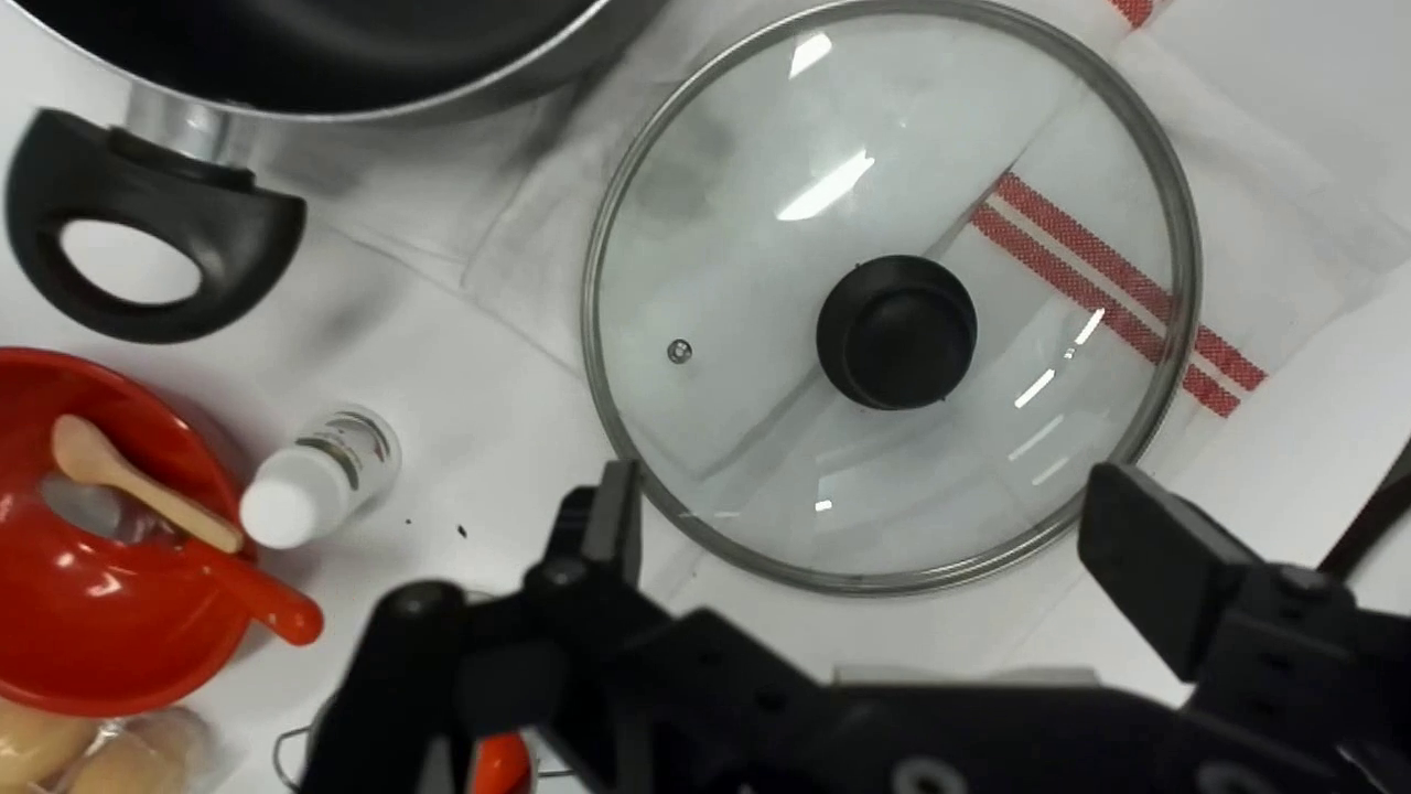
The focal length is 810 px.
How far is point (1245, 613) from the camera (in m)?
0.10
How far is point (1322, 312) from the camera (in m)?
0.33
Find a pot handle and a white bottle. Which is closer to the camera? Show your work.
Pot handle: pixel (90, 174), depth ~ 23.3 cm
White bottle: pixel (321, 478), depth ~ 31.9 cm
Compare the depths: 23.3 < 31.9
Closer to the camera: pot handle
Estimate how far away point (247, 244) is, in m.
0.24
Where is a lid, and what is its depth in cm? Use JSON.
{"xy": [894, 282], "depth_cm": 28.3}
